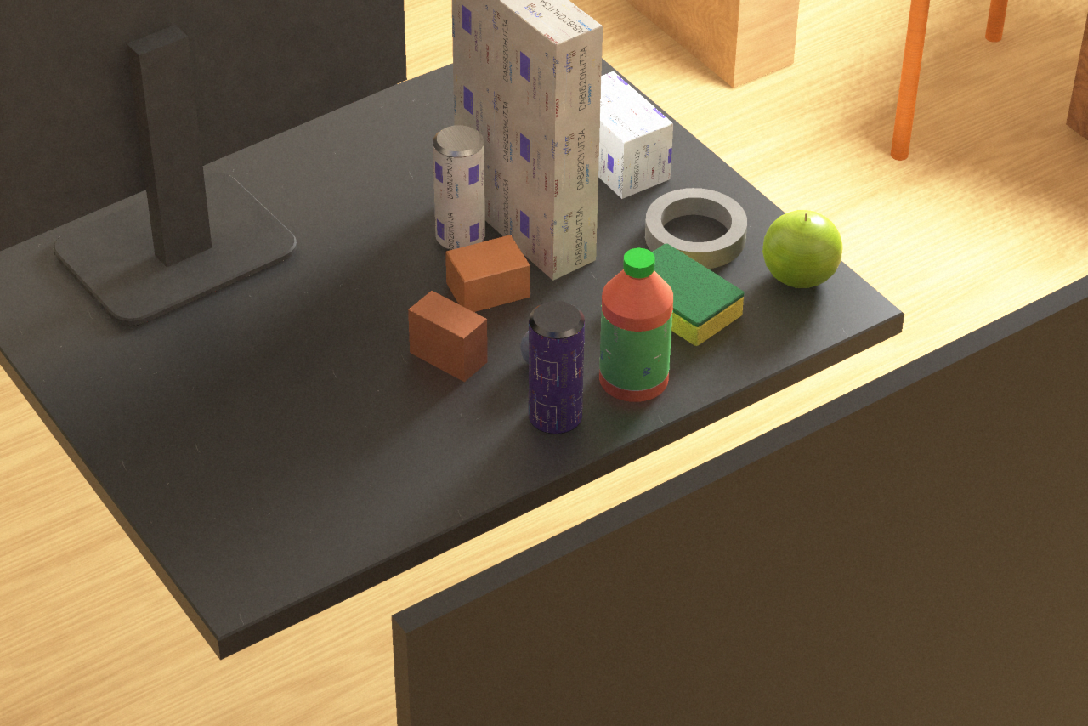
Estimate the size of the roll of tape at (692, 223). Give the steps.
True span ≈ 11.2 cm
Endpoints: (648, 210), (745, 240)
Span in the image = sqrt((745 - 648)^2 + (240 - 210)^2) = 102 px
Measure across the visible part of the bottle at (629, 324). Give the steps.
True span ≈ 6.8 cm
Endpoints: (601, 323), (671, 326)
Span in the image = sqrt((671 - 601)^2 + (326 - 323)^2) = 70 px
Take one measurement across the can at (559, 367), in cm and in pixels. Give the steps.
True span ≈ 5.2 cm
Endpoints: (529, 367), (583, 367)
Span in the image = 583 - 529 = 54 px
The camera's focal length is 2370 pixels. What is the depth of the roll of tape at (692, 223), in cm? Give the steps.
Distance from the camera = focal length * true span / span in the image = 2370 * 11.2 / 102 = 260.2 cm
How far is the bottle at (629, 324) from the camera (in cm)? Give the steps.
Distance from the camera = focal length * true span / span in the image = 2370 * 6.8 / 70 = 230.2 cm
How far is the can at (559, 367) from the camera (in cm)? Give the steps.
Distance from the camera = focal length * true span / span in the image = 2370 * 5.2 / 54 = 228.2 cm
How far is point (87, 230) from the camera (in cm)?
252.9
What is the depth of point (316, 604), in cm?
217.5
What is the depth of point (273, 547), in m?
2.21
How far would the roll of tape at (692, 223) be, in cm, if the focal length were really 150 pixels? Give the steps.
Distance from the camera = focal length * true span / span in the image = 150 * 11.2 / 102 = 16.5 cm
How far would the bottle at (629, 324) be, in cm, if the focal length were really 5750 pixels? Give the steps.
Distance from the camera = focal length * true span / span in the image = 5750 * 6.8 / 70 = 558.6 cm
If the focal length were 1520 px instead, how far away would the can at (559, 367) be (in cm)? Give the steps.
Distance from the camera = focal length * true span / span in the image = 1520 * 5.2 / 54 = 146.4 cm
